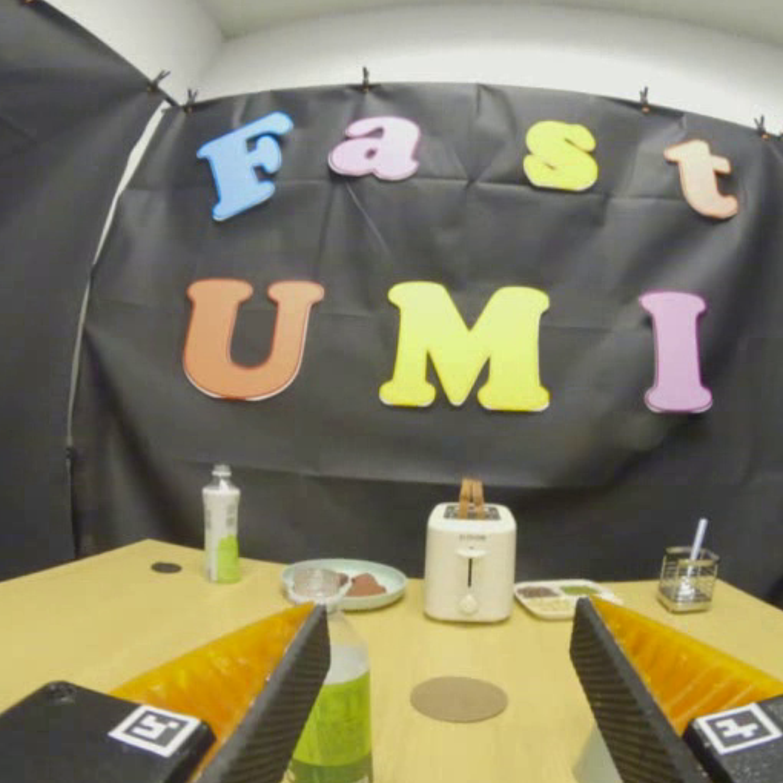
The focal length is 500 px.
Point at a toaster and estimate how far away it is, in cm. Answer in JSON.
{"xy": [473, 535], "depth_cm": 61.3}
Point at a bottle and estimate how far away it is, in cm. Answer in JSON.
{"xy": [220, 493], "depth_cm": 68.5}
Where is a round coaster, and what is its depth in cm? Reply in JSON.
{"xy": [452, 696], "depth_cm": 39.4}
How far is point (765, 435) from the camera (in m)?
0.94
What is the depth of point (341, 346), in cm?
95.4
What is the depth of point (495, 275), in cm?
97.6
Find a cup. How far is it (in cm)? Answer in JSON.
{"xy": [683, 570], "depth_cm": 66.7}
